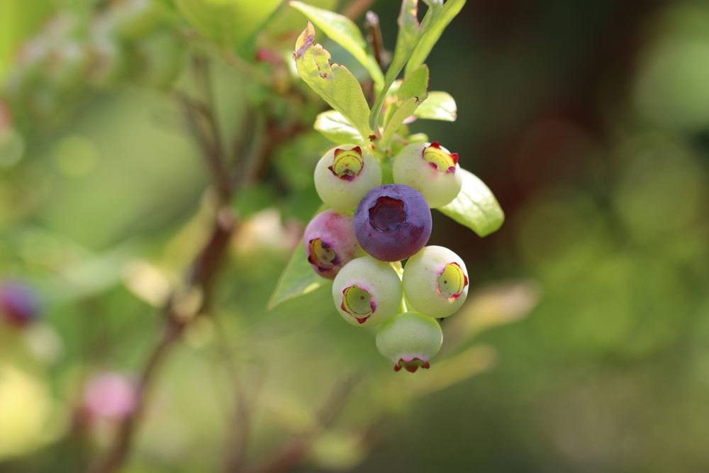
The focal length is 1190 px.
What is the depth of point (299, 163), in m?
0.263
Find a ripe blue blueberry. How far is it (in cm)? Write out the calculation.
Location: (393, 222)
Edges: (361, 247), (423, 198)
Apparent size = sqrt((423 - 361)^2 + (247 - 198)^2) = 79 px
Actual size ≈ 1.3 cm
Depth = focal length * actual size / apparent size = 1190 * 1.3 / 79 = 19.6 cm
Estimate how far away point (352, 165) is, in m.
0.195
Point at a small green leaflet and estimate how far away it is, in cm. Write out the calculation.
Location: (331, 81)
Edges: (298, 37), (371, 133)
Apparent size = sqrt((371 - 298)^2 + (133 - 37)^2) = 121 px
Actual size ≈ 1.9 cm
Depth = focal length * actual size / apparent size = 1190 * 1.9 / 121 = 18.7 cm
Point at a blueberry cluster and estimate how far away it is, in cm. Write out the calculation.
Location: (388, 242)
Edges: (363, 147), (412, 370)
Apparent size = sqrt((412 - 363)^2 + (370 - 147)^2) = 228 px
Actual size ≈ 3.7 cm
Depth = focal length * actual size / apparent size = 1190 * 3.7 / 228 = 19.3 cm
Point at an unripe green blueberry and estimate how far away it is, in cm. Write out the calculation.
Location: (366, 291)
Edges: (332, 296), (400, 287)
Apparent size = sqrt((400 - 332)^2 + (296 - 287)^2) = 69 px
Actual size ≈ 1.1 cm
Depth = focal length * actual size / apparent size = 1190 * 1.1 / 69 = 19.0 cm
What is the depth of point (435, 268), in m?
0.190
